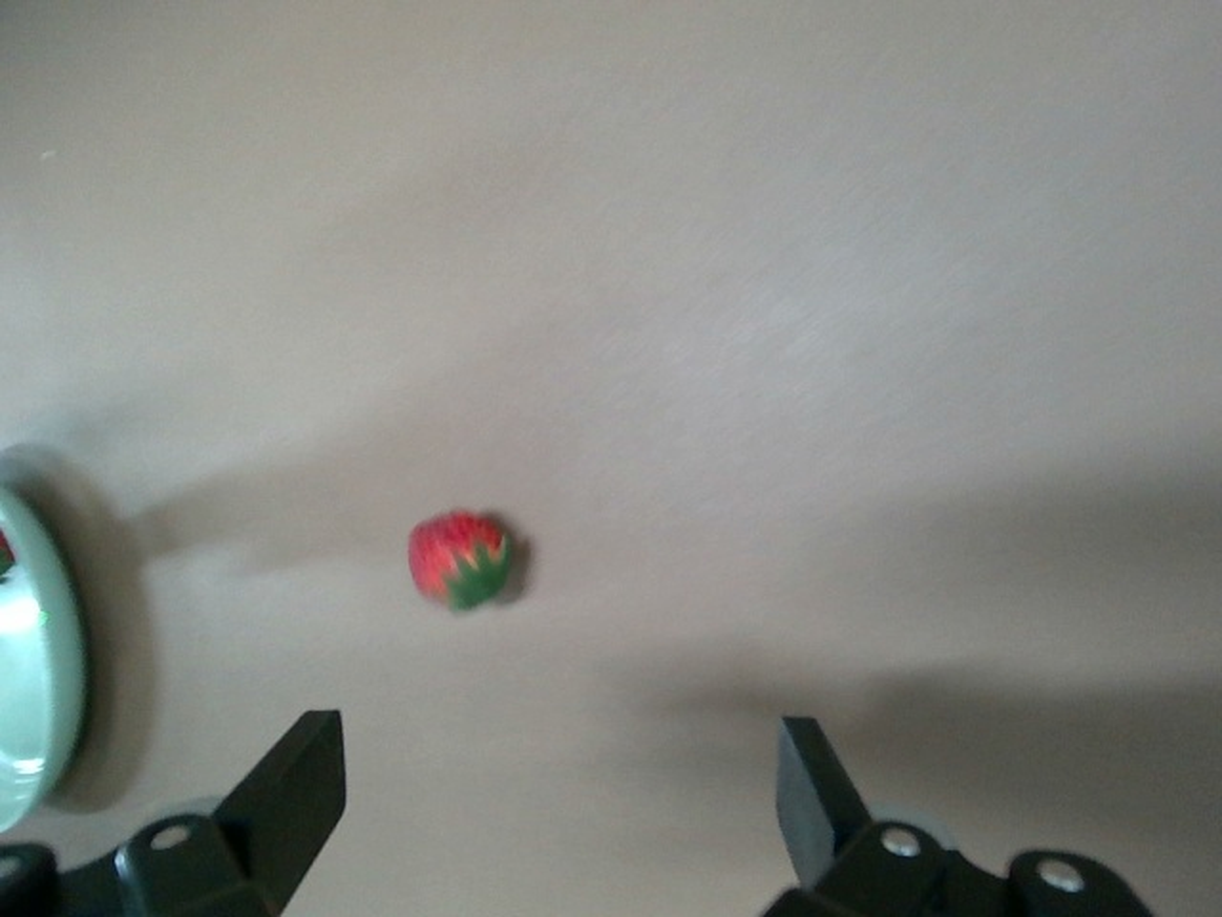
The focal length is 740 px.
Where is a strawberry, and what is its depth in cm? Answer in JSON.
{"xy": [461, 554], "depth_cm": 25.1}
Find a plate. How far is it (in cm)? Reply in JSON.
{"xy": [41, 616], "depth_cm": 34.5}
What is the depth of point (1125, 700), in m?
0.18
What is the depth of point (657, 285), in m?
0.23
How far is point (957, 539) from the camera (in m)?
0.19
